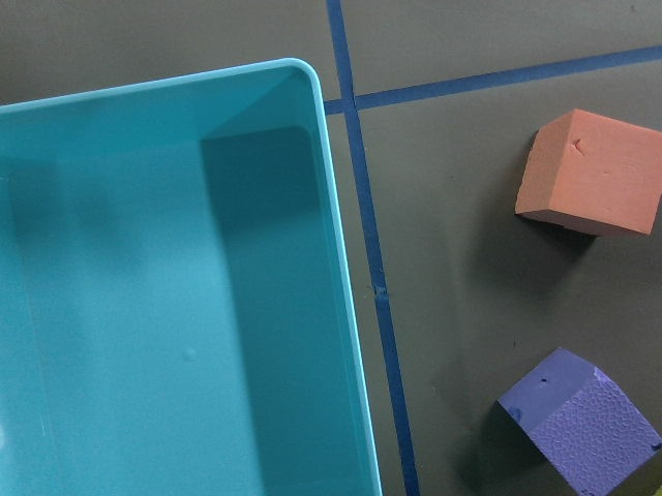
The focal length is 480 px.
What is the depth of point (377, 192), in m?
0.342
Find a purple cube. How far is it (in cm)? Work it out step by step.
Location: (579, 417)
Edges: (544, 455), (620, 388)
Span in the image = √((620 - 544)² + (455 - 388)²) = 101 px
Actual span ≈ 6.1 cm
Distance from the camera = focal length · actual span / span in the image = 480 · 6.1 / 101 = 29.0 cm
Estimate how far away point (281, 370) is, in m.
0.348
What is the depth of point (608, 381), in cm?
28.7
